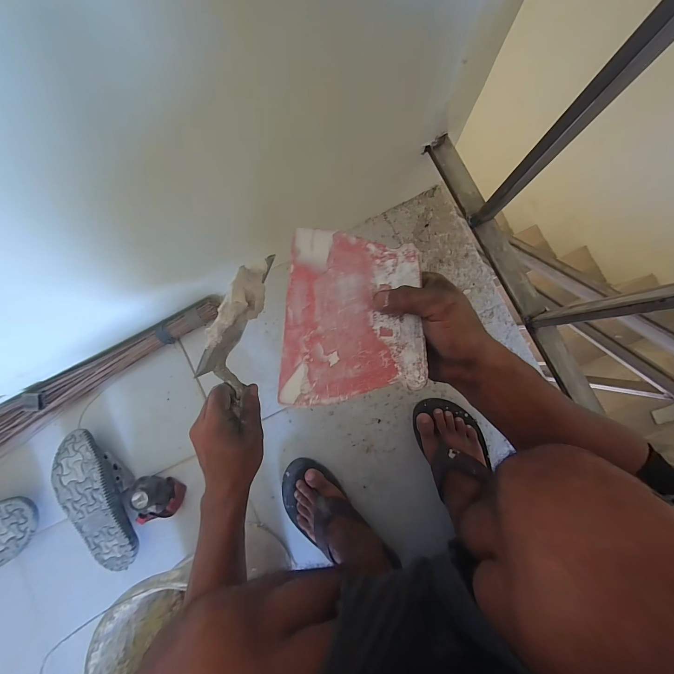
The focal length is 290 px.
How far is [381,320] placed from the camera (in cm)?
25.6

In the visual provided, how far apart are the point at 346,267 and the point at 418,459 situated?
436mm

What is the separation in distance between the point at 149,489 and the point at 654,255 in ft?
5.747

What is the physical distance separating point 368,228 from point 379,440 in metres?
0.426

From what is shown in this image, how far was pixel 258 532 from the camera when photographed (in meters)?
0.550

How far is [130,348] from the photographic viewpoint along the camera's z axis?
0.577m

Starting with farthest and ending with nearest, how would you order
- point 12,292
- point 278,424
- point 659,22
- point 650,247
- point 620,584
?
1. point 650,247
2. point 12,292
3. point 278,424
4. point 659,22
5. point 620,584

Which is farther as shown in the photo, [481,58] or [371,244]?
[481,58]

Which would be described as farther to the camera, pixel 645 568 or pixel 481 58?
pixel 481 58

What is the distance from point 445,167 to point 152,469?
2.573 feet

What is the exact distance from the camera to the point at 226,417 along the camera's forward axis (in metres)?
0.320

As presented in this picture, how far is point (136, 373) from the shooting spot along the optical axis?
599mm

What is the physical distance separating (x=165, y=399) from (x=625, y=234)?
174.2 centimetres

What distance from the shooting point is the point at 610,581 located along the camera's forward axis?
124 millimetres

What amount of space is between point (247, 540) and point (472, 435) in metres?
0.448

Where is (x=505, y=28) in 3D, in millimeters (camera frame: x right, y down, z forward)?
(177, -324, 303)

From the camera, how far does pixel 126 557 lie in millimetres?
538

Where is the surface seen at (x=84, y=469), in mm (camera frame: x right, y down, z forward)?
(-469, 246, 536)

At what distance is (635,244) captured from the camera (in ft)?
3.804

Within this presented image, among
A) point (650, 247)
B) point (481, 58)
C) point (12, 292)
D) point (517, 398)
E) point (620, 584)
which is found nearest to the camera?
point (620, 584)

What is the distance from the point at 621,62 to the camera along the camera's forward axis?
0.623 feet

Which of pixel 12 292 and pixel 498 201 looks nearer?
pixel 498 201

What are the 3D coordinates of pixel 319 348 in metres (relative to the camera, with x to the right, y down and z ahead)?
(-0.015, 0.010, 0.249)
